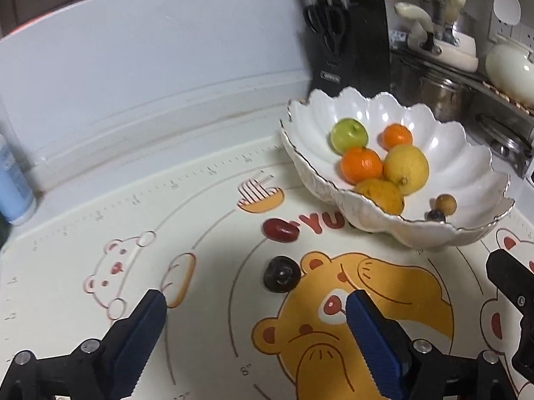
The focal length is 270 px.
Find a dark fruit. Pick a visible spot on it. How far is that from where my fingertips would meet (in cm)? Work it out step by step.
Where the fingertips would meet: at (255, 290), depth ≈ 13.1 cm
Dark fruit: at (281, 275), depth ≈ 19.4 cm
Forward = object depth - fingertip depth = 19.4 - 13.1 = 6.3 cm
Right of the fingertips ≈ 1.9 cm
Down from the fingertips ≈ 0.6 cm
Total distance = sqrt(forward^2 + right^2 + down^2) = sqrt(6.3^2 + 1.9^2 + 0.6^2) = 6.6 cm
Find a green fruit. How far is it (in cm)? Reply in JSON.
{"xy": [348, 134], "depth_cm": 29.8}
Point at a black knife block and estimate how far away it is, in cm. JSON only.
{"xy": [362, 64], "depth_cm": 35.7}
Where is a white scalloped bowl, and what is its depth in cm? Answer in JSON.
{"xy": [461, 170], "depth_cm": 27.9}
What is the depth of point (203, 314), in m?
0.194
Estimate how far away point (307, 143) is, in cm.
30.8
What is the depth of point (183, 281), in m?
0.214
